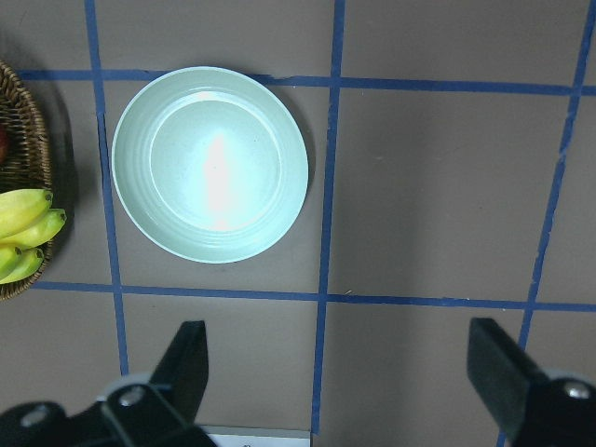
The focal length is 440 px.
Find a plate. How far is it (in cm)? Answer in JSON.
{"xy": [209, 165], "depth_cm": 45.2}
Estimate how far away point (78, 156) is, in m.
0.458
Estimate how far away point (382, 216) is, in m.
0.470
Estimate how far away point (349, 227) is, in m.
0.475
